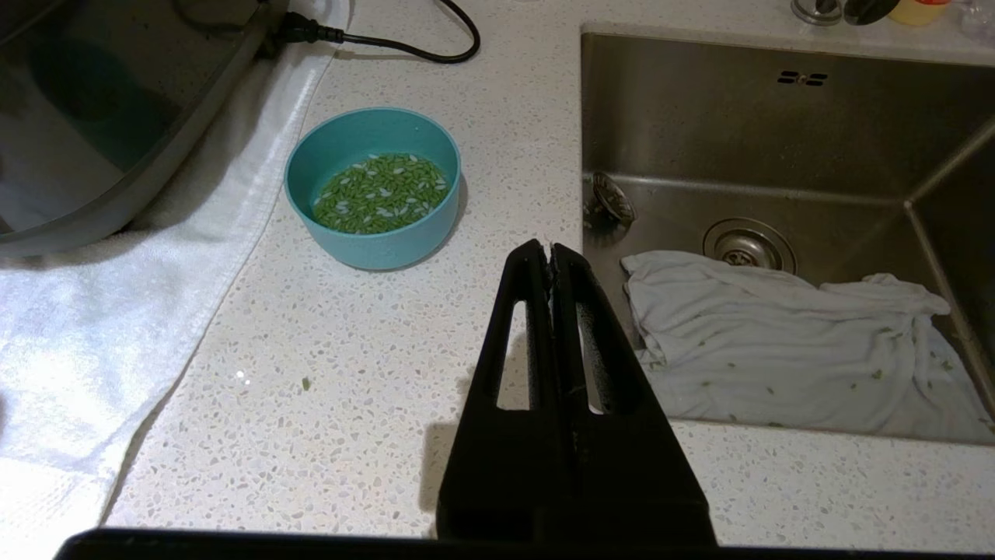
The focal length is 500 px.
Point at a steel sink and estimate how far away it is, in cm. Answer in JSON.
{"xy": [778, 131], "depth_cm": 57.8}
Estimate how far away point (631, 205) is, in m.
0.643
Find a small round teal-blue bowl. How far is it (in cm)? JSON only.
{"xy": [373, 187], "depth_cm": 36.3}
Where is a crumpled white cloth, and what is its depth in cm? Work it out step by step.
Pixel: (794, 341)
Opposite edges: (637, 331), (960, 359)
Apparent span = √((960 − 637)² + (359 − 331)²) = 324 px
True span ≈ 36.6 cm
Distance = focal length × true span / apparent span = 500 × 36.6 / 324 = 56.5 cm
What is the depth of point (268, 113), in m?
0.419
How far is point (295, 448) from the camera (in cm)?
29.0
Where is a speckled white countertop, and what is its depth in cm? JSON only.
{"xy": [373, 365], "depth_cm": 31.7}
